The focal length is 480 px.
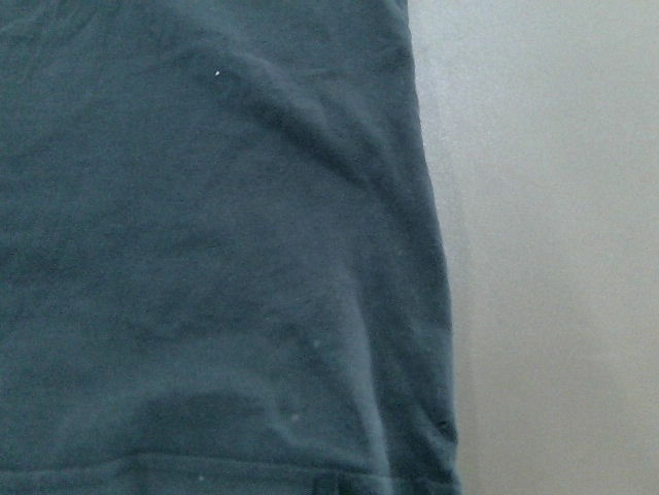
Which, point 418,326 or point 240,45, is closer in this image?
point 418,326

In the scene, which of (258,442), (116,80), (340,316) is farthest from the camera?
(116,80)

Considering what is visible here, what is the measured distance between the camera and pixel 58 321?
18.5 cm

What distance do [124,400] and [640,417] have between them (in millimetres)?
186

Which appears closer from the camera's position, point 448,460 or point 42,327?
point 448,460

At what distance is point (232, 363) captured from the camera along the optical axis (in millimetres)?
175

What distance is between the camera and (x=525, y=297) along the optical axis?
0.189 metres

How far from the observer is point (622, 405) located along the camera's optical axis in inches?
6.78

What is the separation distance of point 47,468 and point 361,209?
147 millimetres

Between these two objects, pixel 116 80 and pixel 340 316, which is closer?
pixel 340 316

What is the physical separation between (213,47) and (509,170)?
155 mm

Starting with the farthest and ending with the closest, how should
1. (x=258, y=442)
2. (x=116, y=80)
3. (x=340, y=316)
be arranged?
1. (x=116, y=80)
2. (x=340, y=316)
3. (x=258, y=442)

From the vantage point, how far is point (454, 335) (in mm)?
184

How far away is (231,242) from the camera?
197mm

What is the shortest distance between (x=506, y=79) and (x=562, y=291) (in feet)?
0.358

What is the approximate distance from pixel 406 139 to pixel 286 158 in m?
0.054

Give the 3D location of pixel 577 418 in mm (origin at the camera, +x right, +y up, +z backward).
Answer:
(89, -62, -171)

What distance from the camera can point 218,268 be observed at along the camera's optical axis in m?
0.193

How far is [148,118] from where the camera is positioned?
224 millimetres

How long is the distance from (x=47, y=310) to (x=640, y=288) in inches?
9.27

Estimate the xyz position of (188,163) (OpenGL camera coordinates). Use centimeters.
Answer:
(-6.4, 3.7, -21.4)

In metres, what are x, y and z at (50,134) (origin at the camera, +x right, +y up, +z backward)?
(-0.130, 0.052, -0.221)

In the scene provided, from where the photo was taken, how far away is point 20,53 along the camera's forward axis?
9.51 inches
